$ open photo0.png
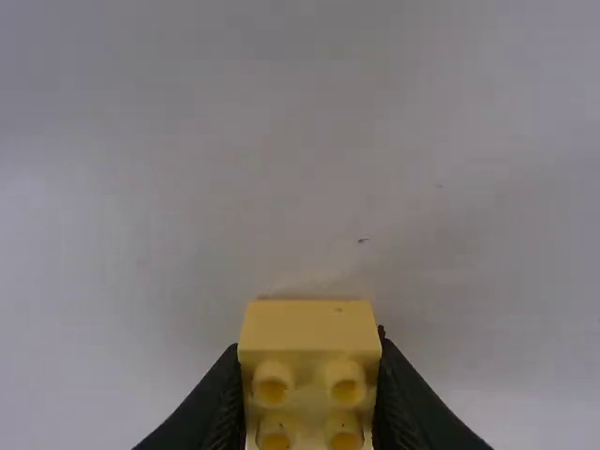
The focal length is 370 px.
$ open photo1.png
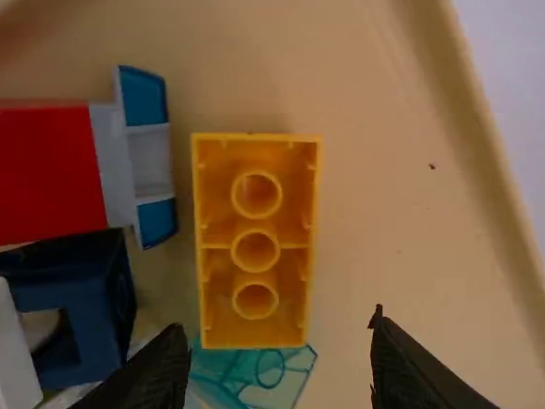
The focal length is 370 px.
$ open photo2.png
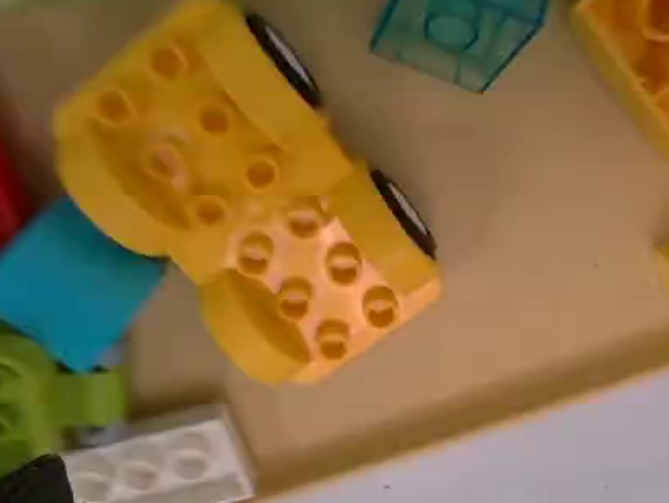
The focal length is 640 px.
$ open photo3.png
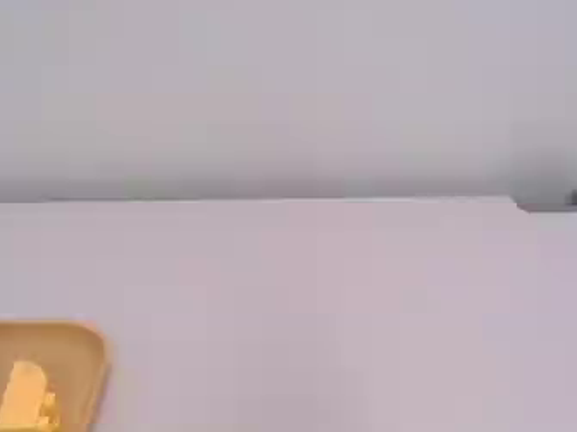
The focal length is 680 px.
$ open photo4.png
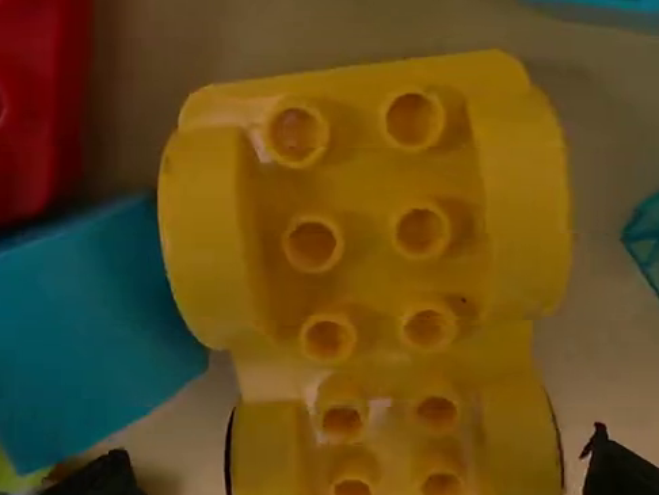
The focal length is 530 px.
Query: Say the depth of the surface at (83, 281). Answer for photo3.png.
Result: 460mm.
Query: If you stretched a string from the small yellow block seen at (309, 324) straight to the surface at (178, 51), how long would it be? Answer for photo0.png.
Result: 67mm.
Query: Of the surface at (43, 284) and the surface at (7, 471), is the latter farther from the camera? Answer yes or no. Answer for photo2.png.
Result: Yes.
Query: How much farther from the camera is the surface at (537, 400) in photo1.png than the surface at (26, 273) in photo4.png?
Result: 81mm.
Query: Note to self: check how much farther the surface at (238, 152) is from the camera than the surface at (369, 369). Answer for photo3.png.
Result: 194mm.
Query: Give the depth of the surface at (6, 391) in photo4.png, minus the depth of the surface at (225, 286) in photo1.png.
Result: -32mm.
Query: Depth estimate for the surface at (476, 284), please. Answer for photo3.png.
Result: 464mm.
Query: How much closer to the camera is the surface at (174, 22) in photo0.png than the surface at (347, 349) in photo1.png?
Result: 74mm.
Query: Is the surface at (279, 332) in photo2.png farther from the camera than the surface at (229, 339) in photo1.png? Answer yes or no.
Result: Yes.
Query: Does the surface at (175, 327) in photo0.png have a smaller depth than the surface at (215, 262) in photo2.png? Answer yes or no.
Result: Yes.
